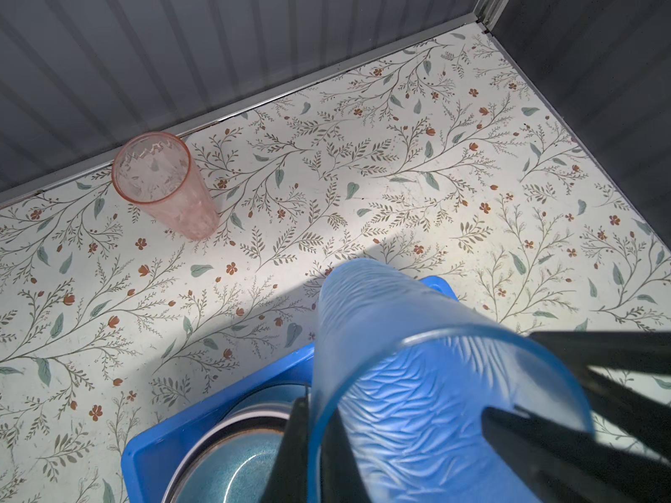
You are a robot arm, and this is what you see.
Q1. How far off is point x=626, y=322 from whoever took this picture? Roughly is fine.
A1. 43 cm

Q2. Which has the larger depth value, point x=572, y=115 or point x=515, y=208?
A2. point x=572, y=115

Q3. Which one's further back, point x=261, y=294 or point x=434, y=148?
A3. point x=434, y=148

